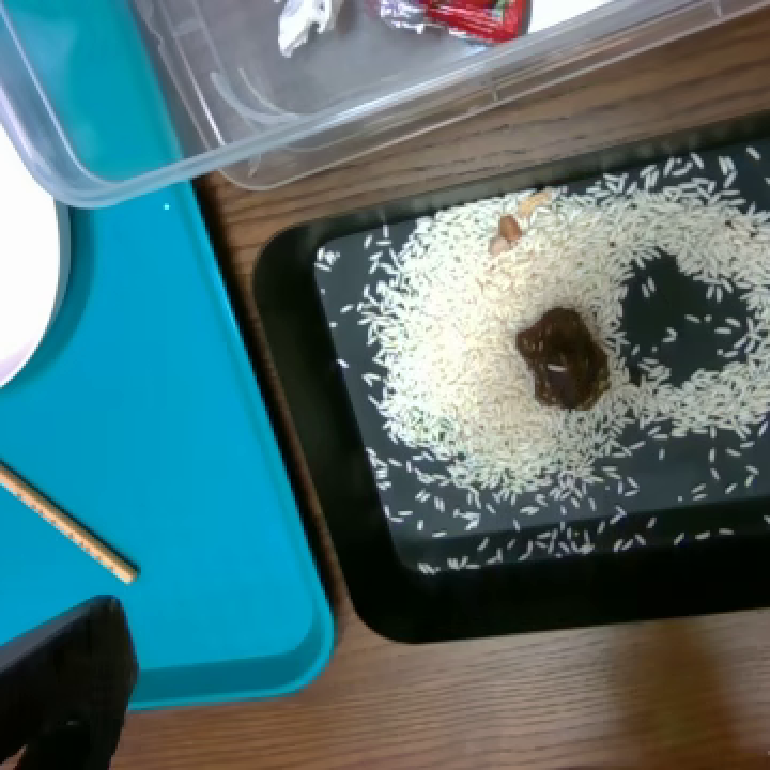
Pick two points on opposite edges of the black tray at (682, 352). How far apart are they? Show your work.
Physical size: about 20.0 cm
Edge pixels: (633, 143), (742, 605)
Size in the image = sqrt((742 - 633)^2 + (605 - 143)^2) = 475 px
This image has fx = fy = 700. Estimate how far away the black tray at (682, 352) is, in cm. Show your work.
Distance = focal length * physical size / size in the image = 700 * 20.0 / 475 = 29.5 cm
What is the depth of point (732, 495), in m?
0.301
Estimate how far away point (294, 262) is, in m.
0.295
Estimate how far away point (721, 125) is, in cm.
25.8
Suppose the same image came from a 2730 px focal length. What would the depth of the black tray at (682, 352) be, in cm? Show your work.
Distance = focal length * physical size / size in the image = 2730 * 20.0 / 475 = 114.9 cm
